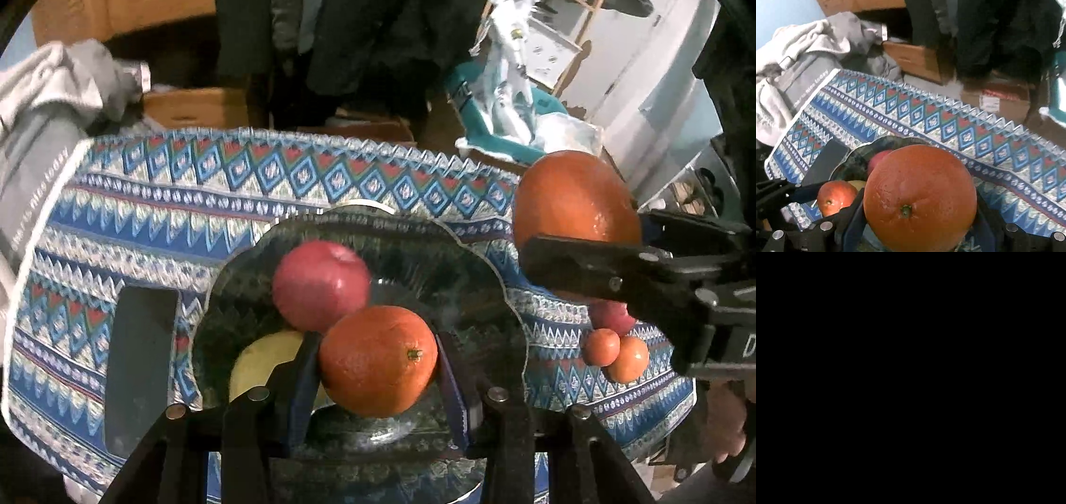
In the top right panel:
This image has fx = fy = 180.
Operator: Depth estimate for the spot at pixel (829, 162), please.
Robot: ~36.1 cm.
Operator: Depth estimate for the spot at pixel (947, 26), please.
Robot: ~46.5 cm.
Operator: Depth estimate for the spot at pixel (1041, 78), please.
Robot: ~47.2 cm.
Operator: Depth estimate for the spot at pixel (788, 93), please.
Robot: ~45.5 cm.
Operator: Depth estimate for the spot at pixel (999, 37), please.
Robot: ~44.1 cm.
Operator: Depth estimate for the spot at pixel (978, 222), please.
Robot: ~7.8 cm.
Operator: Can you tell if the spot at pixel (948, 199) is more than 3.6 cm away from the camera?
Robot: Yep.
